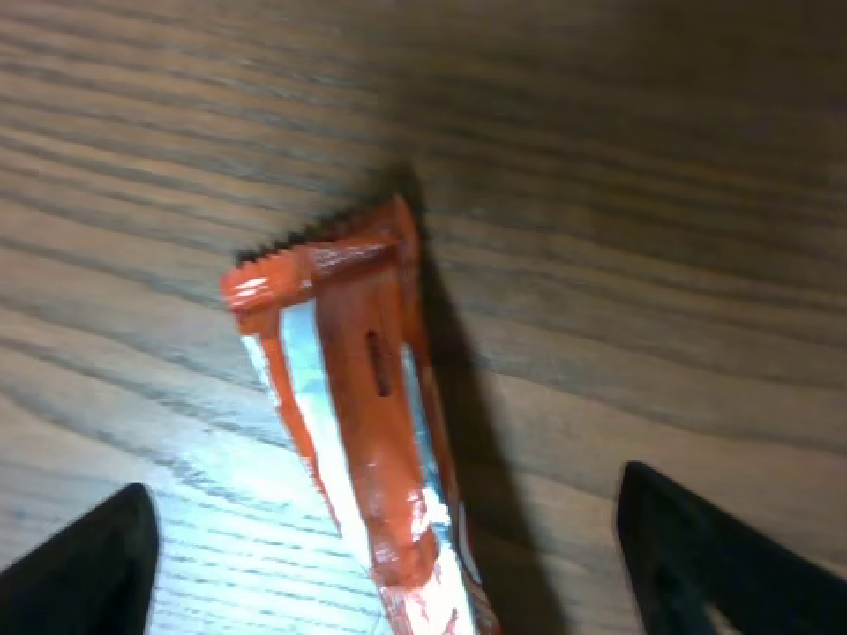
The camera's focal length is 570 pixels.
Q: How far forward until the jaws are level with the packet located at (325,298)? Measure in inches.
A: 1.8 in
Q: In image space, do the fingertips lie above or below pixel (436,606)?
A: Above
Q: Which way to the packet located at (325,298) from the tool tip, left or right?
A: Left
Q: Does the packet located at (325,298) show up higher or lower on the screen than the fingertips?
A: Higher
